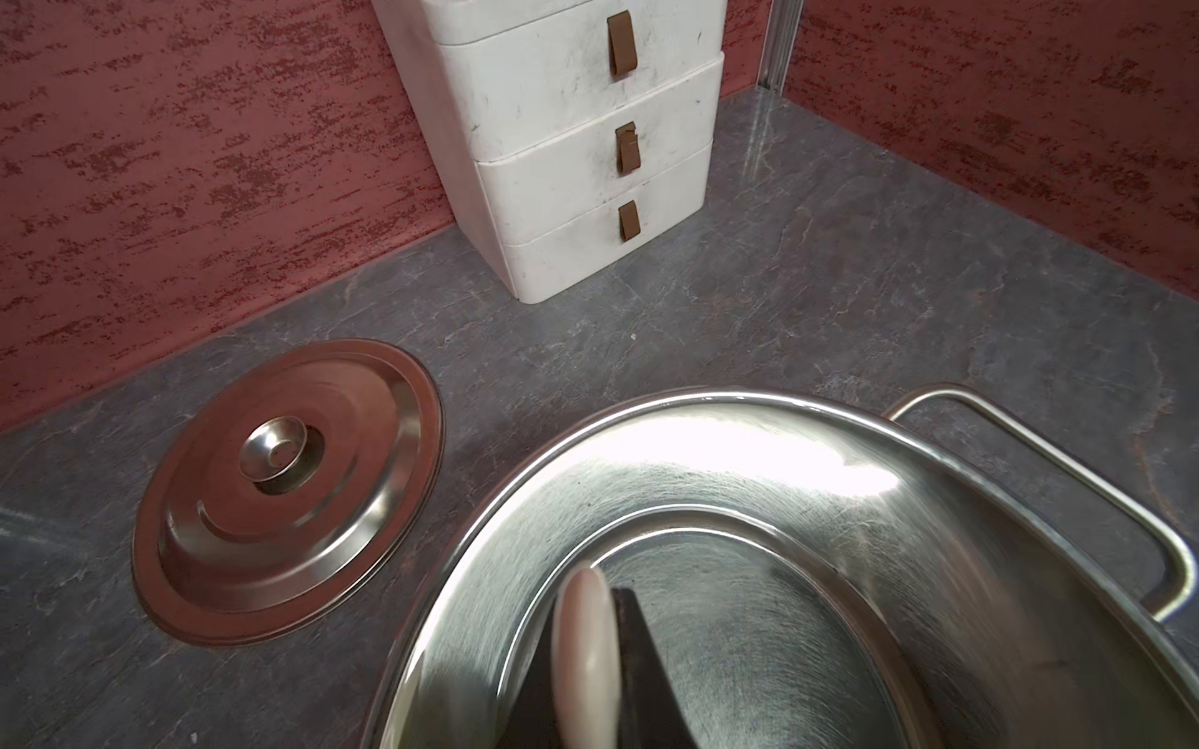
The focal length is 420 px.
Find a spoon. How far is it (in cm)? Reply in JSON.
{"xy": [584, 654], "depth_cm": 7.0}
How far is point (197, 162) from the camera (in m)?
0.402
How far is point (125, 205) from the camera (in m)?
0.393
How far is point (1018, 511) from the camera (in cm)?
15.6
